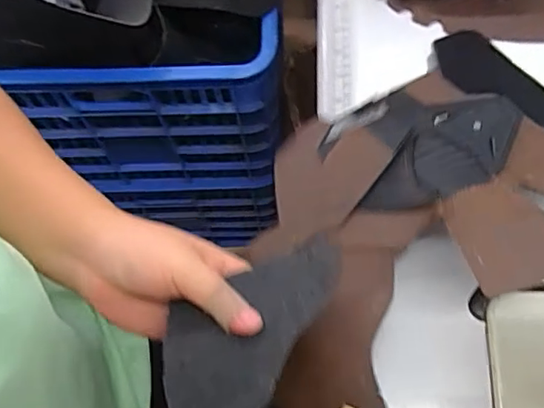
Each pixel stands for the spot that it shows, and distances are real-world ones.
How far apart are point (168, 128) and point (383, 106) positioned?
1.291 ft

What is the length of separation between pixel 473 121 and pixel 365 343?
204mm

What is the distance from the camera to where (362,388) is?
0.335 meters

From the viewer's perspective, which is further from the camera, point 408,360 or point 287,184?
point 287,184

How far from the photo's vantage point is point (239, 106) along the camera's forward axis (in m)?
0.729

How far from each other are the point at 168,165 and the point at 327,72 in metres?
0.410

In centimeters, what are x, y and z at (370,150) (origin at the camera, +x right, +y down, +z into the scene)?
(7.9, -4.2, 43.9)

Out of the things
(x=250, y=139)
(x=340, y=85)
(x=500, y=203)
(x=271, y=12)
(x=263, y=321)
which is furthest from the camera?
(x=250, y=139)

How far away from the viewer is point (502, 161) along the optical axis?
16.22 inches

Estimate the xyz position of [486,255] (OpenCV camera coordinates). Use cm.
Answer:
(13.9, 3.3, 34.8)

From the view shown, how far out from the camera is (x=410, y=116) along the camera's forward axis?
44.2 centimetres

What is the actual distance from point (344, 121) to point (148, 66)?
29.2cm

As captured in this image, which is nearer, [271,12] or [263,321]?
[263,321]

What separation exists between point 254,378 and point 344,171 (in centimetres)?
18.8

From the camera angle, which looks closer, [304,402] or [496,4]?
[304,402]

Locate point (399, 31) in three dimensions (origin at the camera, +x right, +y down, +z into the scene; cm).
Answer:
(11.2, -15.1, 49.4)

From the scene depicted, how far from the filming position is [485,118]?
0.435m

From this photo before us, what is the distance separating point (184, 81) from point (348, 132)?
276 millimetres

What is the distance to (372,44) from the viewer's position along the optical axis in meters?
0.495

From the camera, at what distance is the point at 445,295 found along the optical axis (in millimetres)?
401

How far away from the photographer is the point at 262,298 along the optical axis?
0.348 m

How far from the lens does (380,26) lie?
1.651 ft

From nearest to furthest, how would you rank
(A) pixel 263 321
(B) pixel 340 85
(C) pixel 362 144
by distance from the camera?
(A) pixel 263 321
(C) pixel 362 144
(B) pixel 340 85
